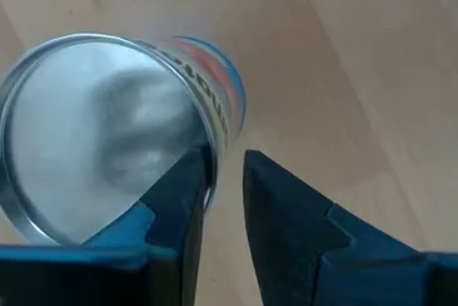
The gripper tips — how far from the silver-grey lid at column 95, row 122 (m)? About 0.040 m.
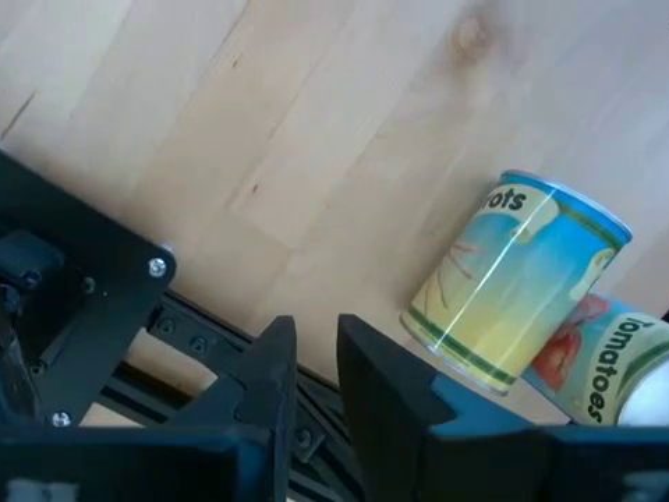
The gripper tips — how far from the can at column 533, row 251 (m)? About 0.152 m.
